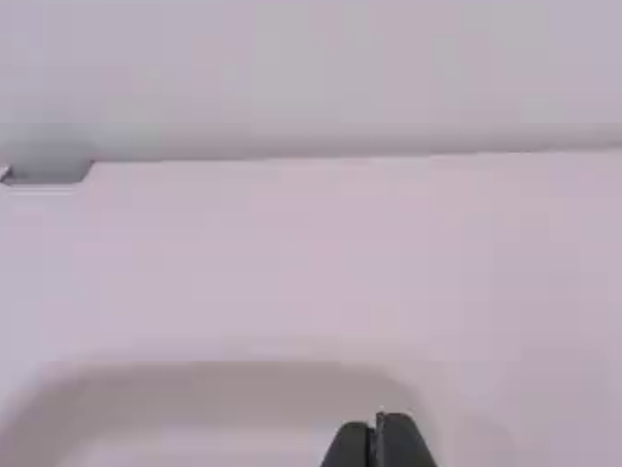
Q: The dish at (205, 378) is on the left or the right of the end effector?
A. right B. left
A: B.
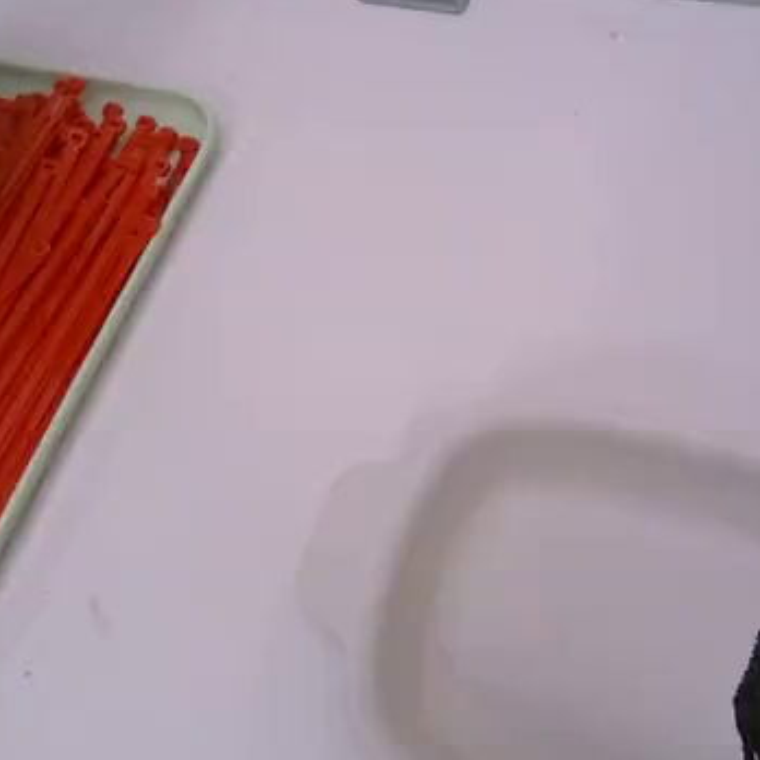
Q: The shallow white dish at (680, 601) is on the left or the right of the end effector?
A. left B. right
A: B.
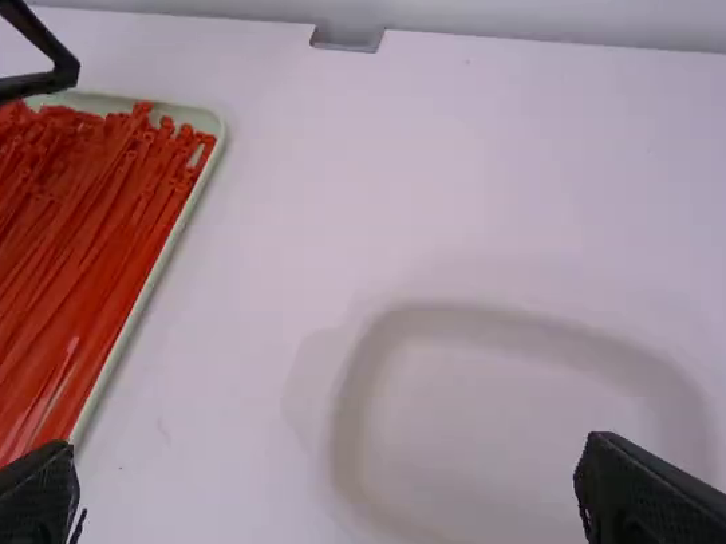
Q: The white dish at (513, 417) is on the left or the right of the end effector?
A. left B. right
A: B.
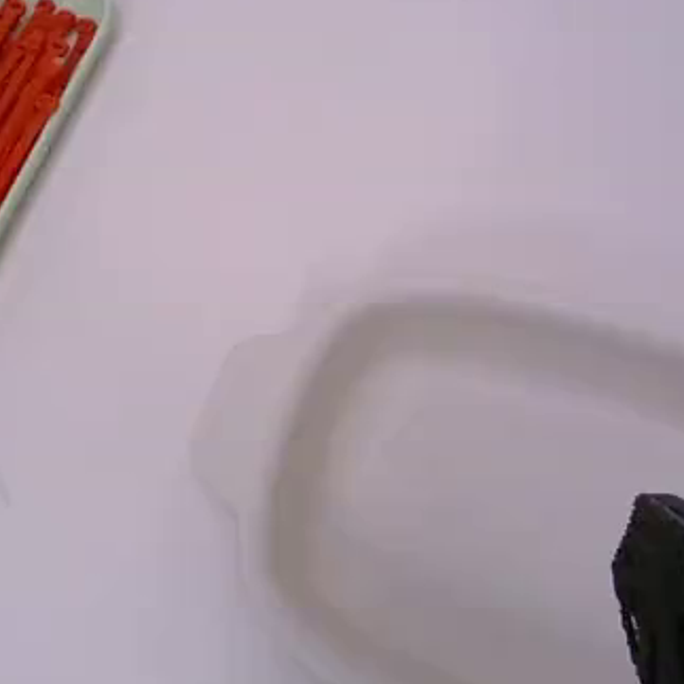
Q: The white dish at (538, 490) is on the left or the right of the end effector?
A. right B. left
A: A.
